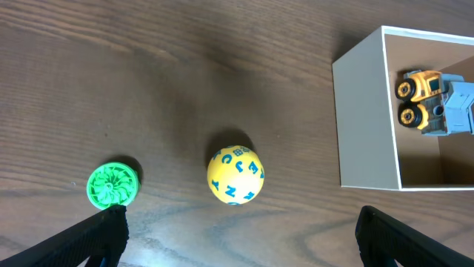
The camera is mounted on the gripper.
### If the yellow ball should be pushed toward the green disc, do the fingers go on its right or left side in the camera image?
right

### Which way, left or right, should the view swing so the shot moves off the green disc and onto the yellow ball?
right

